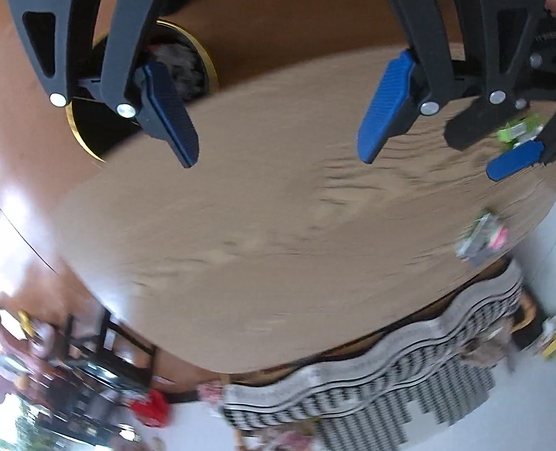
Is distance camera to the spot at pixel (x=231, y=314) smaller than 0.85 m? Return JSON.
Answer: {"answer": true}
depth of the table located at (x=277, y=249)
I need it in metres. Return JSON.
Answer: {"answer_m": 0.290}
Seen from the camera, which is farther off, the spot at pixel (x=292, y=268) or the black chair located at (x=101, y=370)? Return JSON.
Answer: {"answer": "black chair located at (x=101, y=370)"}
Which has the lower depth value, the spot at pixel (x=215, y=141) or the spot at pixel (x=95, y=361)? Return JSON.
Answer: {"answer": "spot at pixel (x=215, y=141)"}
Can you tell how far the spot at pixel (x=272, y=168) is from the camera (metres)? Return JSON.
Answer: {"answer_m": 0.226}
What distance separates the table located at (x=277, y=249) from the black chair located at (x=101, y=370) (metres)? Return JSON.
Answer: {"answer_m": 1.101}
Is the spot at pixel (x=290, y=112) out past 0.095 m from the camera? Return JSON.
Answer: {"answer": true}
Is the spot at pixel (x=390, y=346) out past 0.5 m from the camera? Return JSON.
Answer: {"answer": true}
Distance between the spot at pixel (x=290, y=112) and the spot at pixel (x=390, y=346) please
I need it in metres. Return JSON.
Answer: {"answer_m": 1.073}
